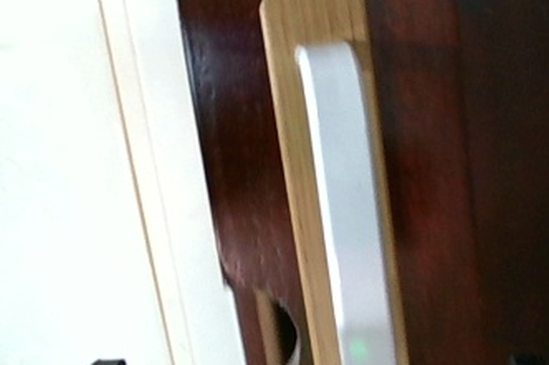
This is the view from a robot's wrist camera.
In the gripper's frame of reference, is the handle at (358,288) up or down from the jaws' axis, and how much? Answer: Target offset 1.2 cm up.
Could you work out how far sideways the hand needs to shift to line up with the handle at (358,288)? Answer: Around 1.1 cm right.
